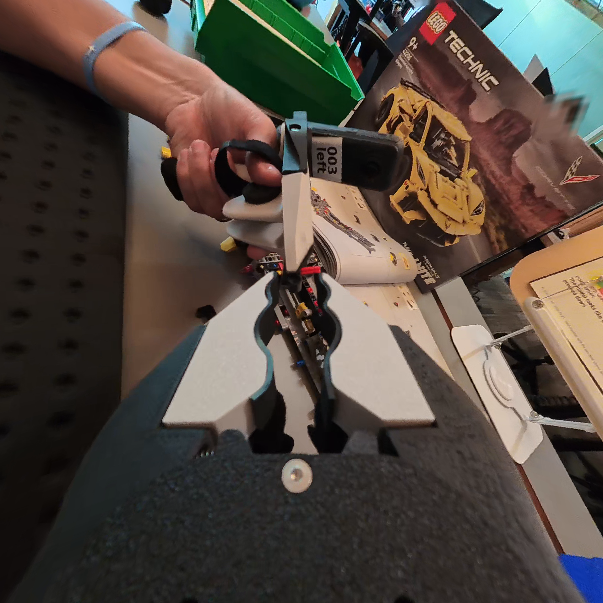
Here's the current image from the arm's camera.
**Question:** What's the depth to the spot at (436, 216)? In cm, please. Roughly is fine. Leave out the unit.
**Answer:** 43

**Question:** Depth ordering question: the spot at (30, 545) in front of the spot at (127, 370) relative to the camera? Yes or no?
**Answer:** Yes

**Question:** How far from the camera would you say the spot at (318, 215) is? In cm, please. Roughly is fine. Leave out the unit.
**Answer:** 40

